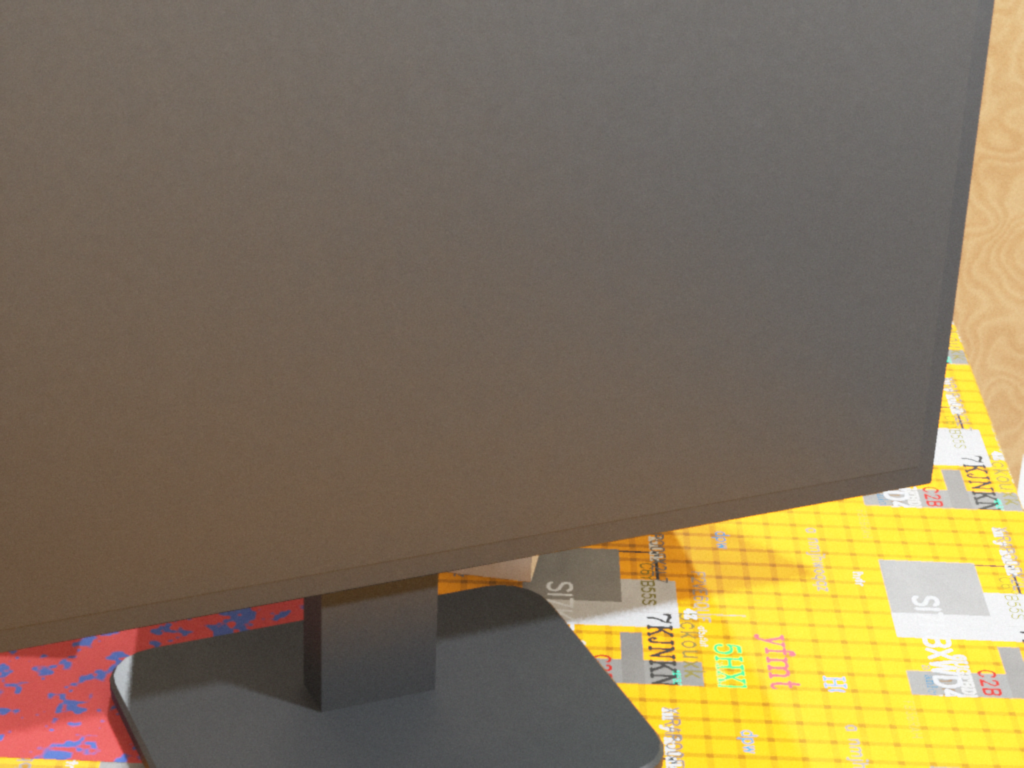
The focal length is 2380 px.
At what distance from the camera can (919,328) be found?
110.0 centimetres

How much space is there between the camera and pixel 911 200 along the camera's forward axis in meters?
1.067

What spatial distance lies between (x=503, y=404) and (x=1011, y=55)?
1.321 meters

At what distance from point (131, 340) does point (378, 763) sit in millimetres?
225

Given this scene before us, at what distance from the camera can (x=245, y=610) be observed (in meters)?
1.164

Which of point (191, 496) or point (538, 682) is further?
point (538, 682)

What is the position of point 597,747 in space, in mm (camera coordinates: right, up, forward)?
(38, -161, 1053)

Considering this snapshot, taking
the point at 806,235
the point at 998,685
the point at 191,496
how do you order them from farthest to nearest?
1. the point at 998,685
2. the point at 806,235
3. the point at 191,496

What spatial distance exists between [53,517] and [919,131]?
0.412 metres

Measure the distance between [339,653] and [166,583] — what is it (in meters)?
0.100

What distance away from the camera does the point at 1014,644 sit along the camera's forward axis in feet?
3.818

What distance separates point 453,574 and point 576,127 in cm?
30.5

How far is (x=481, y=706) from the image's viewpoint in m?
1.079

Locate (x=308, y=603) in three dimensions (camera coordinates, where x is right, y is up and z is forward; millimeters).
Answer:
(-91, -98, 1064)

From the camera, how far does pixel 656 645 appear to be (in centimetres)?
115.0

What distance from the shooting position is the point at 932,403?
3.685 feet

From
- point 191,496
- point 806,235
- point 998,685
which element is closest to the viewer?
point 191,496

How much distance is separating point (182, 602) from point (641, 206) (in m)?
0.257

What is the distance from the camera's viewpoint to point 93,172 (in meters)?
0.906

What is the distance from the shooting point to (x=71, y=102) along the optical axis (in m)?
0.891

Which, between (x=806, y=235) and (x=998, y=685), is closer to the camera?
(x=806, y=235)

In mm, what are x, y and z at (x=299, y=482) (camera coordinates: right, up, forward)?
(-90, -42, 1002)
